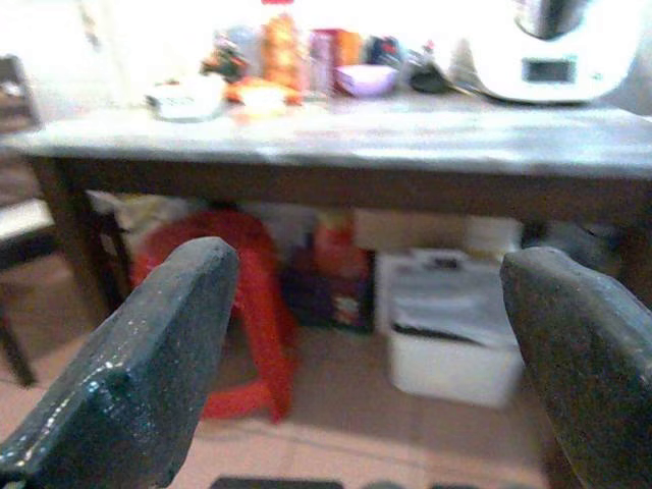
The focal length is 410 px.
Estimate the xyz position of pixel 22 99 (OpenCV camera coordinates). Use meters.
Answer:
(-0.918, -0.420, 1.245)

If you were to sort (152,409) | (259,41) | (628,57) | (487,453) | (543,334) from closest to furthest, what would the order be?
(152,409), (543,334), (628,57), (487,453), (259,41)

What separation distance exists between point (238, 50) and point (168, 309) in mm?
1136

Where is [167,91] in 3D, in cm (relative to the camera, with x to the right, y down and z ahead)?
(-30.1, -27.8, 77.7)

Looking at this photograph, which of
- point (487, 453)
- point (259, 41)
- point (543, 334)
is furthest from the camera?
point (259, 41)

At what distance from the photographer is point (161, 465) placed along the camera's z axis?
0.226 feet

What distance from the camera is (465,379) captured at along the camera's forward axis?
96.7 centimetres

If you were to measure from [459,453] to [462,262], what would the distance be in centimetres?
43.1

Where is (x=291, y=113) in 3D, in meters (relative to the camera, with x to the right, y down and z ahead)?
(-0.072, -0.251, 0.830)

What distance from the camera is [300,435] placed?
3.127ft

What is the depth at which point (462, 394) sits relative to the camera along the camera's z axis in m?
1.001

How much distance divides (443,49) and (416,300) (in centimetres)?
60.5

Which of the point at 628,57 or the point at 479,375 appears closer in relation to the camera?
the point at 628,57

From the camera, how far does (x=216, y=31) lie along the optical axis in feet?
3.632

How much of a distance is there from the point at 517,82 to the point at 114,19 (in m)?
1.074

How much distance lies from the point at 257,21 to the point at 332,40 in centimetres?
20.8

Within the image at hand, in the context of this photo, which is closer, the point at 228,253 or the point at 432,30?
the point at 228,253

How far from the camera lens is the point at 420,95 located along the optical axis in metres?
0.978

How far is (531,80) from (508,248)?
436 millimetres

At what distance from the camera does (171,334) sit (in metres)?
0.066

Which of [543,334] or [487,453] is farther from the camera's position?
[487,453]

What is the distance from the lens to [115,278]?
89.6 centimetres

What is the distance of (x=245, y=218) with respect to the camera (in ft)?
3.141
